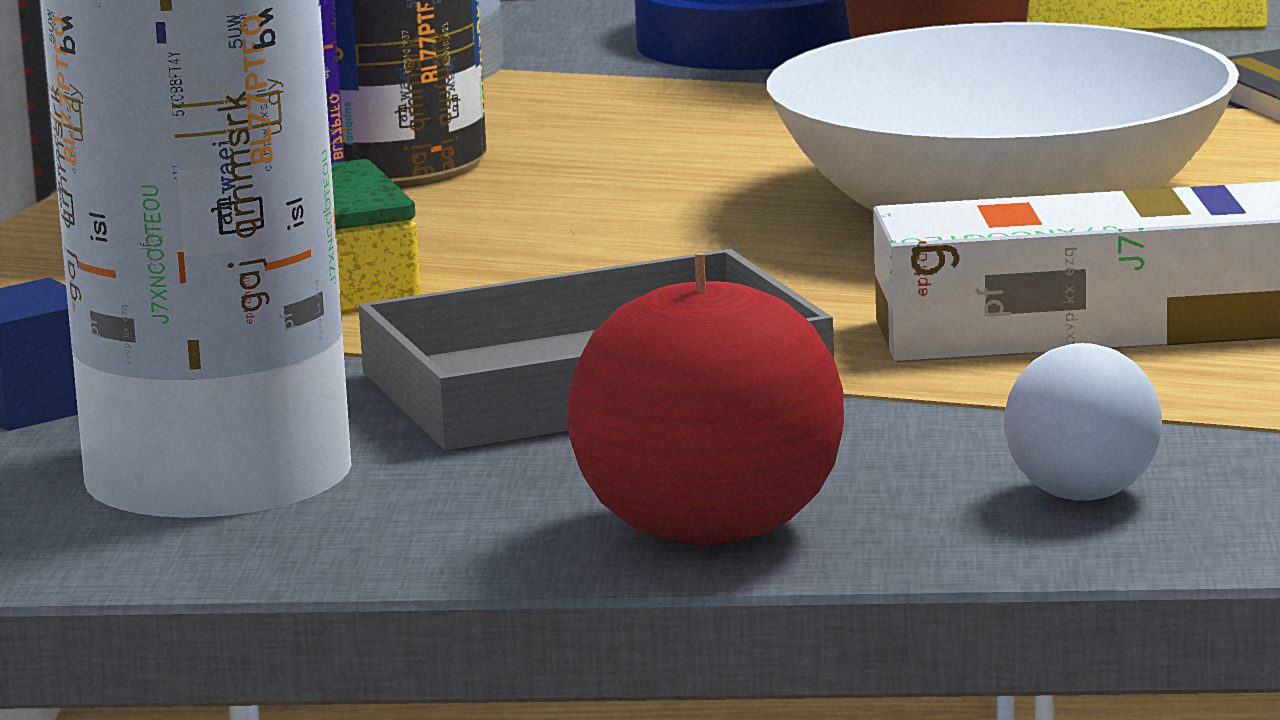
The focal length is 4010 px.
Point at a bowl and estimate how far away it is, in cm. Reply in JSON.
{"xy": [1001, 100], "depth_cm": 140.9}
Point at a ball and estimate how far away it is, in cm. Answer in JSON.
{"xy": [1083, 422], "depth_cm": 106.5}
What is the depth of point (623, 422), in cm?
103.9
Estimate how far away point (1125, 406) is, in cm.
106.8
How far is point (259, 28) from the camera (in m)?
1.073
